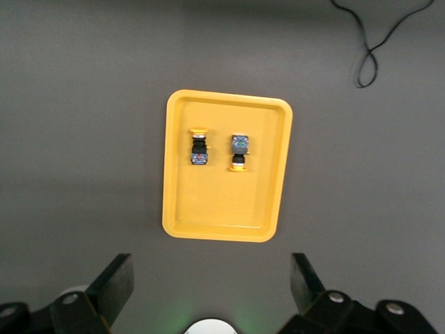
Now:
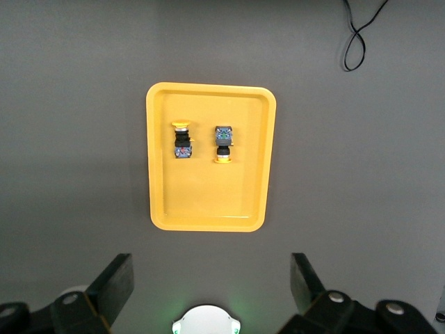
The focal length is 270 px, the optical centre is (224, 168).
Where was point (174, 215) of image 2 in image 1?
[186, 222]
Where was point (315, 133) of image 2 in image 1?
[328, 145]
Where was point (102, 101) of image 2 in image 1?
[122, 106]
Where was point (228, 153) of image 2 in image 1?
[243, 161]
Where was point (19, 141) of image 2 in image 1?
[37, 142]
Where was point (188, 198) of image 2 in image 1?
[201, 206]
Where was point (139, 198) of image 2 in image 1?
[151, 204]
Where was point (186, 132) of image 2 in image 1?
[204, 139]
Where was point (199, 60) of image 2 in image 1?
[219, 70]
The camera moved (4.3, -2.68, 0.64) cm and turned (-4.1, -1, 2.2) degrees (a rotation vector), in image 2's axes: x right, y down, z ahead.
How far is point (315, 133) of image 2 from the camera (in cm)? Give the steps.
In image 1: (328, 145)
Lens distortion: small
Without the rotation = (328, 145) rotated by (4.1, 1, -2.2) degrees = (333, 121)
Shift in x = 333 - 315 = 18 px
Pixels from centre = 333 - 224 = 109 px
Depth = (focal length * move right - pixels from centre * move ahead) / shift = (270 * 4.3 - 109 * 0.64) / 18 = (1161 - 69.76) / 18 = 1091.24 / 18 = 60.6 cm
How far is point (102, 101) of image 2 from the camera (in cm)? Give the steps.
In image 1: (122, 106)
Lens distortion: small
Without the rotation = (122, 106) rotated by (4.1, 1, -2.2) degrees = (123, 90)
Shift in x = 123 - 102 = 21 px
Pixels from centre = 123 - 224 = -101 px
Depth = (focal length * move right - pixels from centre * move ahead) / shift = (270 * 4.3 - (-101) * 0.64) / 21 = (1161 - (-64.64)) / 21 = 1225.64 / 21 = 58.4 cm
